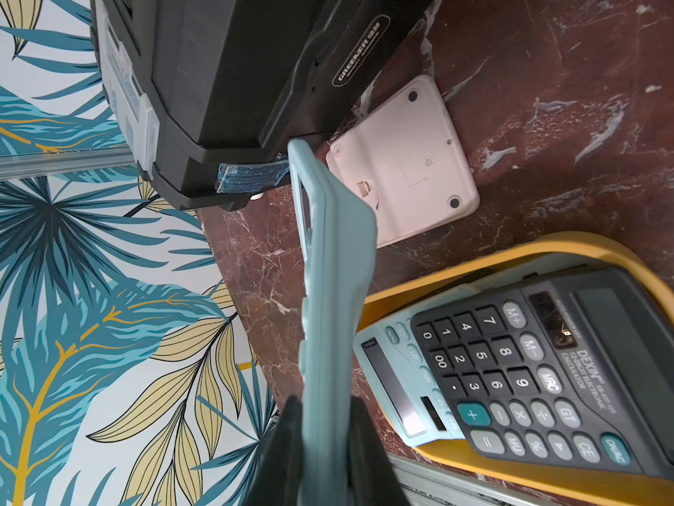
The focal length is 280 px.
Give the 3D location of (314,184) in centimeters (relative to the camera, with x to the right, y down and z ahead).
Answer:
(-0.9, -2.6, 11.3)

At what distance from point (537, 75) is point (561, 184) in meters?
0.072

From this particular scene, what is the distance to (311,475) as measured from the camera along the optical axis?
0.071 m

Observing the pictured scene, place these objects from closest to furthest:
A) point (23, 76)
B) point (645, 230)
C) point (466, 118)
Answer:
point (645, 230)
point (466, 118)
point (23, 76)

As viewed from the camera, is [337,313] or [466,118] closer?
[337,313]

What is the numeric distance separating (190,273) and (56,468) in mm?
410

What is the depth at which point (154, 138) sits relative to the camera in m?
0.237

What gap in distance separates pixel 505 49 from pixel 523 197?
10.1cm

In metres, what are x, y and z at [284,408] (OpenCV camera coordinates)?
(-0.016, 0.043, 0.086)

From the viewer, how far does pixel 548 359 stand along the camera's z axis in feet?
0.613

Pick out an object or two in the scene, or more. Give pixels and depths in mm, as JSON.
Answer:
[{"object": "calculator", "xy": [332, 263], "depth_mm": 97}, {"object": "box", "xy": [565, 242], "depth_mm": 163}]

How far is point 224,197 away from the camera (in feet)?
0.973

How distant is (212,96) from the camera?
18.3cm

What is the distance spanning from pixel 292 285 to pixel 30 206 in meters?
0.589

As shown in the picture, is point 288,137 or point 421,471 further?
point 421,471

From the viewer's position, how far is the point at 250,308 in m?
0.657

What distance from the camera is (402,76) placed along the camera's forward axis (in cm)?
26.2

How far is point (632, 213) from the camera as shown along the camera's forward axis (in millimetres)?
189
